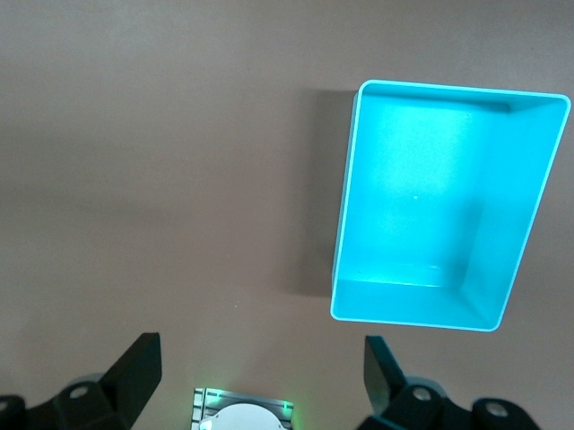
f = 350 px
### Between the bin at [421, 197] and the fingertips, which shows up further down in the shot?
The fingertips

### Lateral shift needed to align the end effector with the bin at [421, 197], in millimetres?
Right 218 millimetres

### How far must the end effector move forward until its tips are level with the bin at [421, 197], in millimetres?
377 millimetres

